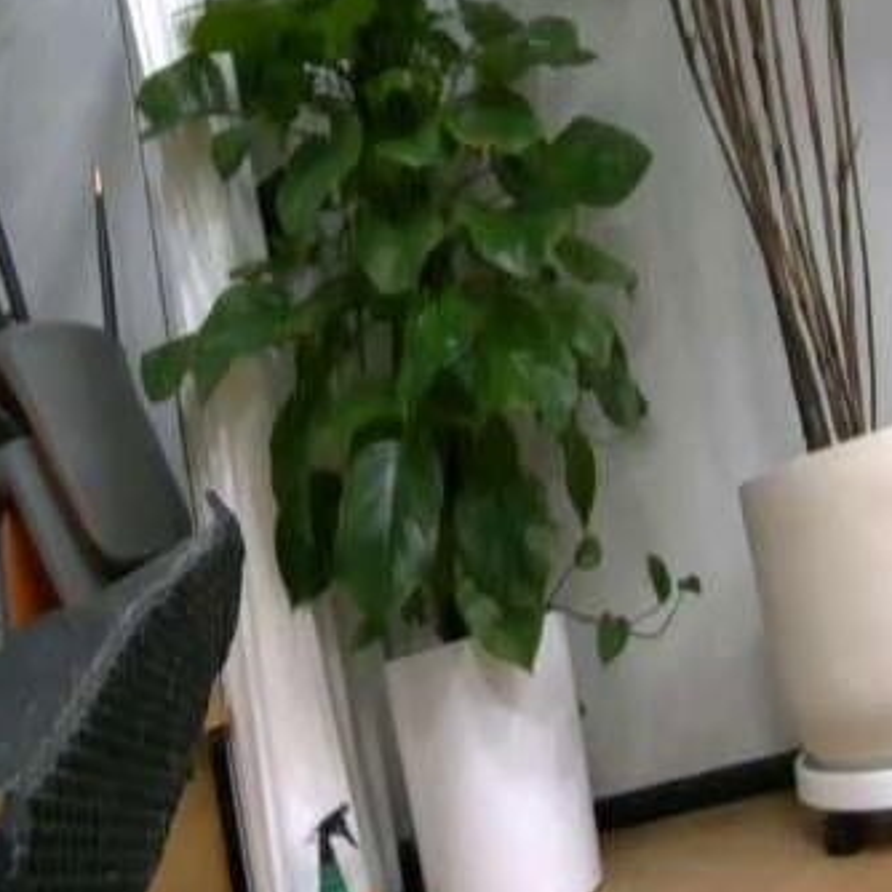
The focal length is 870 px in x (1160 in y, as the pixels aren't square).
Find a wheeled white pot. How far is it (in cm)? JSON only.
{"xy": [490, 730], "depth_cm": 160.0}
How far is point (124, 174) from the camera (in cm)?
243.9
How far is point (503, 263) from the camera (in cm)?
147.6
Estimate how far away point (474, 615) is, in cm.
153.8
